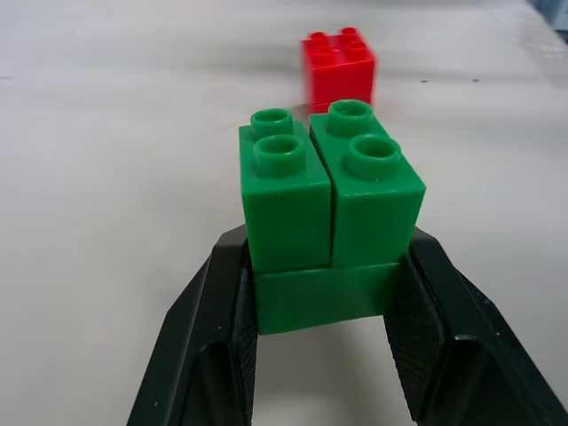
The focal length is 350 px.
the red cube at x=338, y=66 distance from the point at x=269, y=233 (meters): 0.118
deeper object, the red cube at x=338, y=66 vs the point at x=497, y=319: red cube at x=338, y=66
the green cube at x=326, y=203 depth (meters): 0.067
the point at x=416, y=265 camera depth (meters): 0.071
